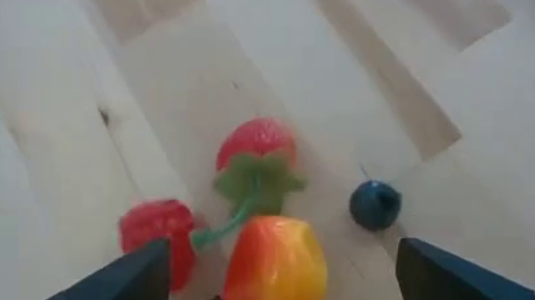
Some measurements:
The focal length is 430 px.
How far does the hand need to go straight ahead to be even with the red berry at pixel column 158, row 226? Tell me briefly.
Around 1.3 centimeters to go.

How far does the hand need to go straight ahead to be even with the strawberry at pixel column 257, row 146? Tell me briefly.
Around 2.5 centimeters to go.

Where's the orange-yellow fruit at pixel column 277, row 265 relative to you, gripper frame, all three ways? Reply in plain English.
0.4 centimeters left, 0.1 centimeters down and 0.3 centimeters back, relative to the hand.

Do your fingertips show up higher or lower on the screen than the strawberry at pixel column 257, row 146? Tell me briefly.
In the camera image, the fingertips appear lower than the strawberry at pixel column 257, row 146.

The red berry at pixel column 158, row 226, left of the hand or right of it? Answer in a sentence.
For the red berry at pixel column 158, row 226, it's left.

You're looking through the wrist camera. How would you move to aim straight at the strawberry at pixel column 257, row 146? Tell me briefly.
Approximately 0.9 centimeters left and 2.2 centimeters up.

